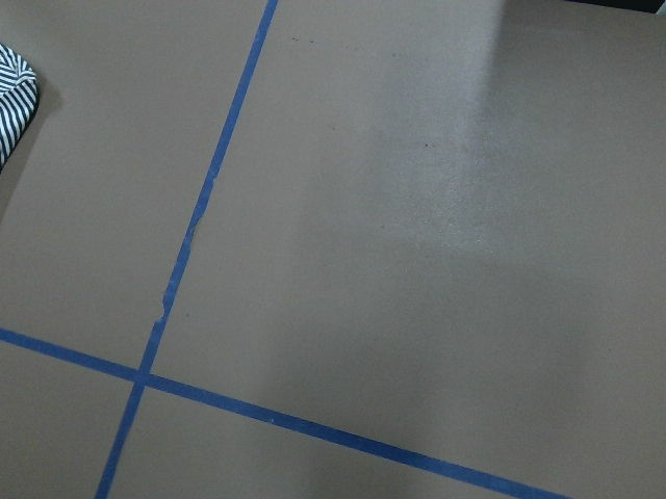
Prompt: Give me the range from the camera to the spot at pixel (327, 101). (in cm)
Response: 42.7 cm

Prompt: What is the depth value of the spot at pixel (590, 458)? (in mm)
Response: 337 mm

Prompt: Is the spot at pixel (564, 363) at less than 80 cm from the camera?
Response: yes

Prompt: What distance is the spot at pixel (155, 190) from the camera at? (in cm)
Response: 42.6 cm

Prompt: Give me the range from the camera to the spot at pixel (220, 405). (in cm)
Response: 37.4 cm

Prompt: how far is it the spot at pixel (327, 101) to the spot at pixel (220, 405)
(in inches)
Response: 10.7 in

